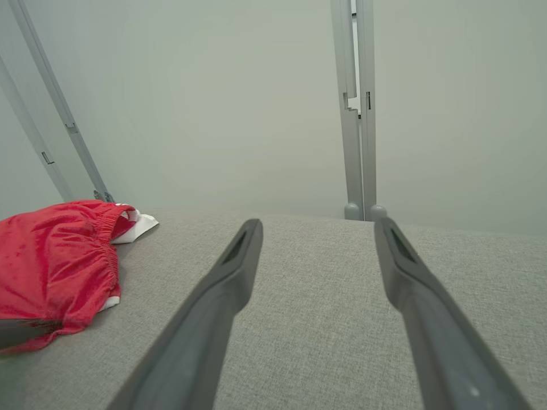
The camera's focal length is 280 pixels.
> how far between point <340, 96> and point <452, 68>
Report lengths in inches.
8.5 in
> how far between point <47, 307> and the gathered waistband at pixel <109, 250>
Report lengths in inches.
3.5 in
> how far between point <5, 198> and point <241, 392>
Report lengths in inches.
35.1 in
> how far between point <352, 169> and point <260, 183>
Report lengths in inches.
10.8 in
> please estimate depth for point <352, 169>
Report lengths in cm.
65.1 cm
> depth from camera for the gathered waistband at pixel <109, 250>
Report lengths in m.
0.359 m
